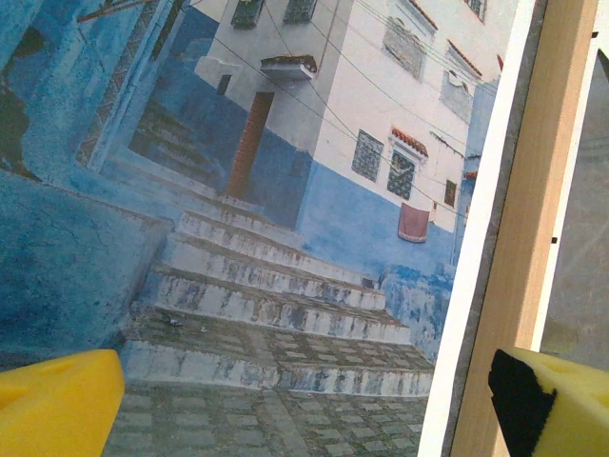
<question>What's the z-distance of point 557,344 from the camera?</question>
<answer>Roughly 30.0 cm</answer>
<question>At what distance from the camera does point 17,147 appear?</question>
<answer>Roughly 10.8 cm</answer>
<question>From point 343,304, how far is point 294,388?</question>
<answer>Roughly 4.3 cm</answer>
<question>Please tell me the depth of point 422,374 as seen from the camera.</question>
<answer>Roughly 20.5 cm</answer>
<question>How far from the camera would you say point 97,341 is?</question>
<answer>Roughly 12.1 cm</answer>
